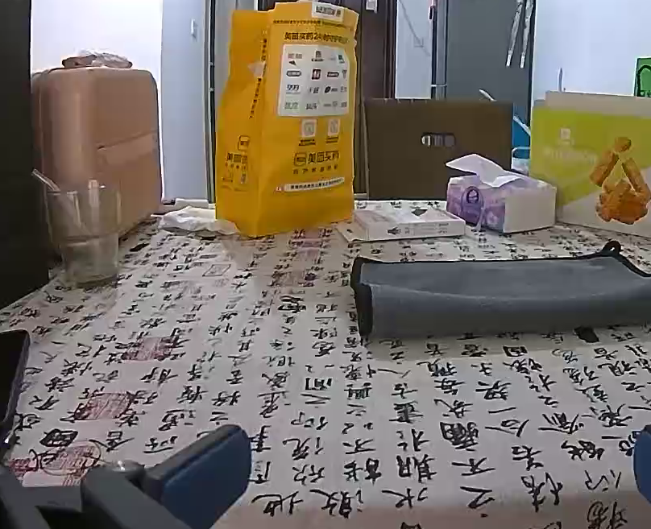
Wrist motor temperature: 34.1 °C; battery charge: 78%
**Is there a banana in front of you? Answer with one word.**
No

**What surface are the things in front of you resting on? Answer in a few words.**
A table with a Chinese-character cloth

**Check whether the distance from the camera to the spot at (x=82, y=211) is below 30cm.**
No

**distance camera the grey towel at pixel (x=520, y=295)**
Roughly 51.1cm

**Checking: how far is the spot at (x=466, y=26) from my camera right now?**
Roughly 324.1cm

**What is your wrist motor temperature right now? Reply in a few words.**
34.1 °C

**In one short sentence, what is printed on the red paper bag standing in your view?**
The paper bag is yellow, not red, and it has Chinese text and a white panel of logos printed on it.

